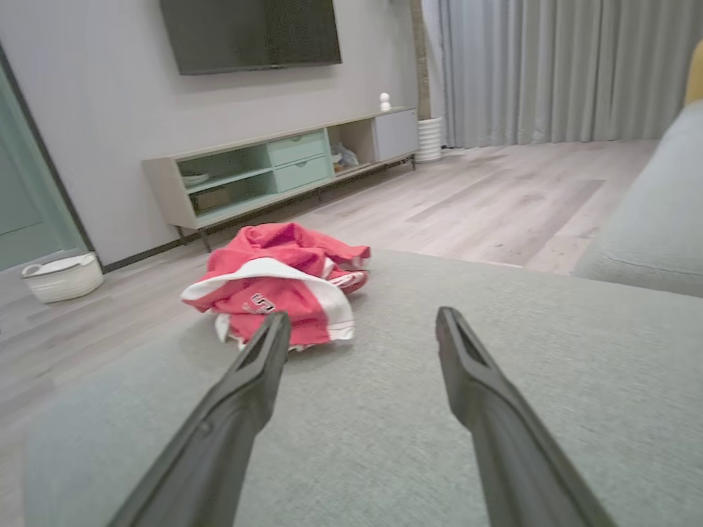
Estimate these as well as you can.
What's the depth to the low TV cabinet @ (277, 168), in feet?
7.2

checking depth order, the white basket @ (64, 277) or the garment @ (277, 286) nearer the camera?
garment

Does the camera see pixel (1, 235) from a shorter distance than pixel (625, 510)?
nope

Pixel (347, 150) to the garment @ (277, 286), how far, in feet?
8.5

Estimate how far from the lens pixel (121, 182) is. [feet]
6.4

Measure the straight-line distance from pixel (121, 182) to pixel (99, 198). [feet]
0.5

